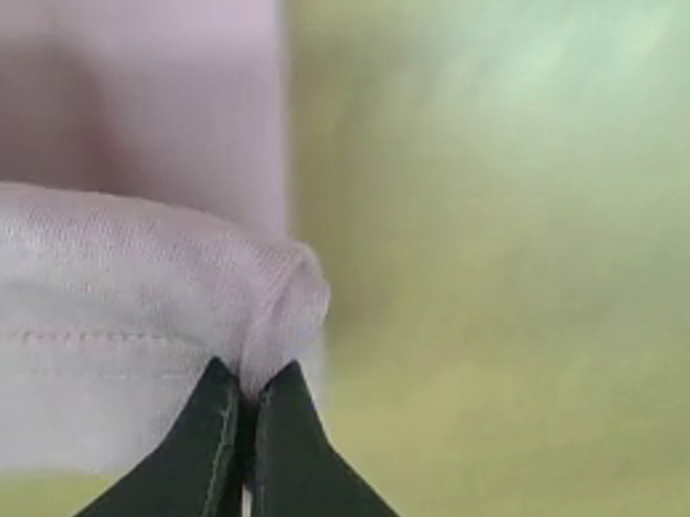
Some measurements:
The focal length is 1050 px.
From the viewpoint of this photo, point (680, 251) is 253 millimetres away.
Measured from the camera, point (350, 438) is 272 millimetres away.
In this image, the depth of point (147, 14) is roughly 216 millimetres.
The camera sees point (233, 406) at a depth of 126 millimetres.
